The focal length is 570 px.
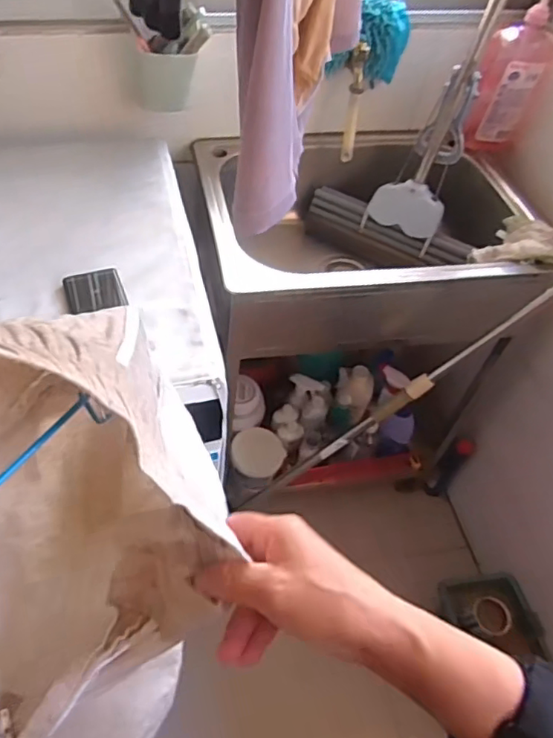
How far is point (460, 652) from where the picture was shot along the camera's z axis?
322 mm

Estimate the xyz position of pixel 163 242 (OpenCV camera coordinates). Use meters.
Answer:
(-0.167, -0.184, 0.812)

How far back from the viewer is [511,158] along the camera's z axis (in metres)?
1.237

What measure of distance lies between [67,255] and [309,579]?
0.607 m

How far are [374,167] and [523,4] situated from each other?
40.0 centimetres

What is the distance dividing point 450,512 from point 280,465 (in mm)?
485

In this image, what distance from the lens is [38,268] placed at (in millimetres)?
742

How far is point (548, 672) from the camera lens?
329 millimetres

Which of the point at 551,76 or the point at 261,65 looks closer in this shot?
the point at 261,65

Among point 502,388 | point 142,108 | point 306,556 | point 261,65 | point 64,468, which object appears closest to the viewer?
point 261,65

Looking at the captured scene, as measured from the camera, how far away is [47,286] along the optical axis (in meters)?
0.729

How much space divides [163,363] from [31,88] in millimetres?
618

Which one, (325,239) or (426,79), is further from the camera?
(325,239)

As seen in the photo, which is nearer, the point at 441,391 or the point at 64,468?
the point at 64,468

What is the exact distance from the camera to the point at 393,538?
5.059ft

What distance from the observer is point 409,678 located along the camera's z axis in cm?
32.2

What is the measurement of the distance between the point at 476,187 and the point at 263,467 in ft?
2.415

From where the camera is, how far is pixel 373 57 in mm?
1045

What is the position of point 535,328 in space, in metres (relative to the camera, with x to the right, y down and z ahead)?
(0.479, -0.078, 1.136)

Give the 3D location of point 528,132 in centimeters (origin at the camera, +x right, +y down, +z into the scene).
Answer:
(48.4, -46.2, 117.0)

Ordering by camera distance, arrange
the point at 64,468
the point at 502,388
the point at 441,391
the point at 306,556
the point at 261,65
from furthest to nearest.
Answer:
the point at 441,391
the point at 502,388
the point at 64,468
the point at 306,556
the point at 261,65

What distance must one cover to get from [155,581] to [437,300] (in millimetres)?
805

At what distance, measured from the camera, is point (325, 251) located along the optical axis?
123.4cm
